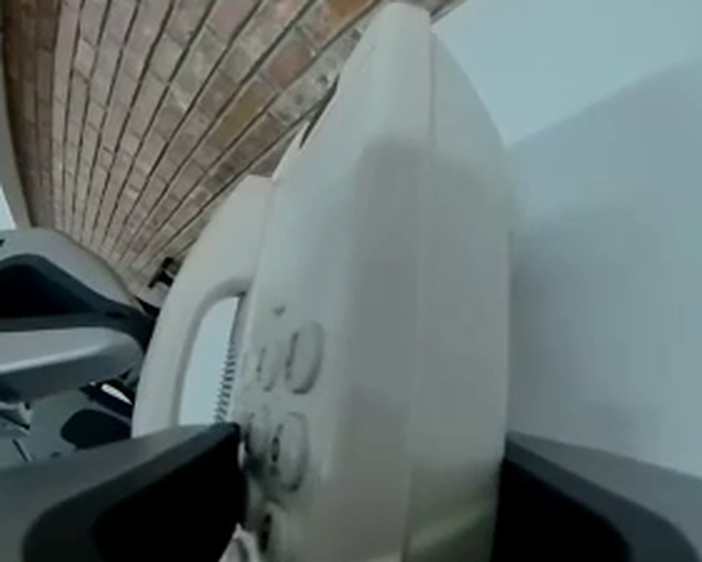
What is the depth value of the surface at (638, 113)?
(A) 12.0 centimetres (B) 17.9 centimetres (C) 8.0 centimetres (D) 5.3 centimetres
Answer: B
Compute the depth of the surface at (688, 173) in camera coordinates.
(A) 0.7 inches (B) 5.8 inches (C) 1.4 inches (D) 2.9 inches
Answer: B
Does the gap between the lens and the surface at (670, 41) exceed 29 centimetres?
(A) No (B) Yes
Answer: A
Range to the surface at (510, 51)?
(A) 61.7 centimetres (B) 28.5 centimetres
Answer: B
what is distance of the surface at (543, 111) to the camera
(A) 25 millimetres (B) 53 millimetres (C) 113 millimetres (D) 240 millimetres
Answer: D
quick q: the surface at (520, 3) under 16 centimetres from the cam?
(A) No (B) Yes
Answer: A
